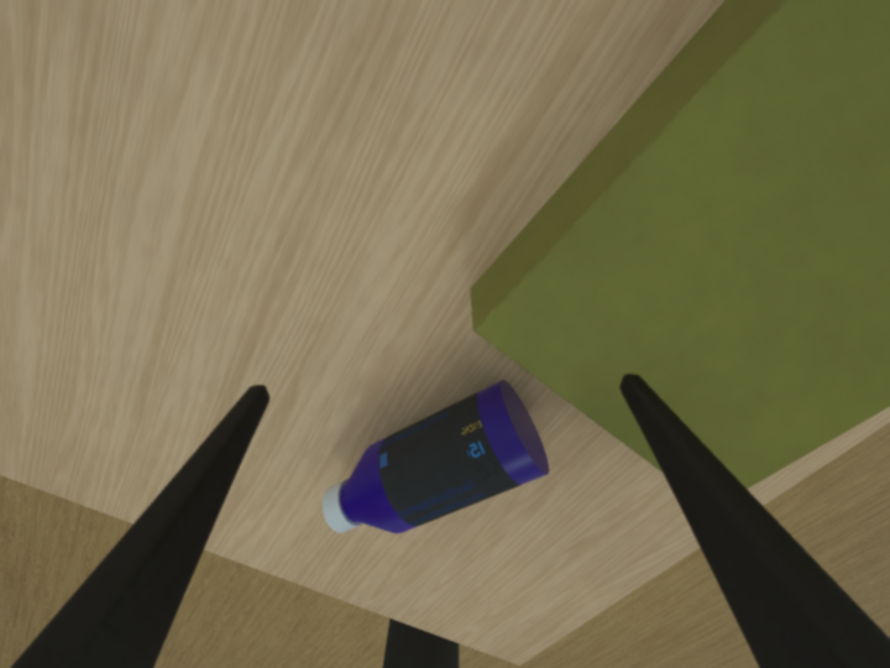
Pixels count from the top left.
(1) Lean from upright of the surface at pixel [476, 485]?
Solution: 90°.
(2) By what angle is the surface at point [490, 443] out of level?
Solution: 37°.
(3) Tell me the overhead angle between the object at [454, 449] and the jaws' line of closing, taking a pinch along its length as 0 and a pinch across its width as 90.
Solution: 31°.
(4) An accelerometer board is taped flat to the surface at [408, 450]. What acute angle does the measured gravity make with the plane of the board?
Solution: 22°.
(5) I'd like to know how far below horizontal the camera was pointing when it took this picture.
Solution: 63°.
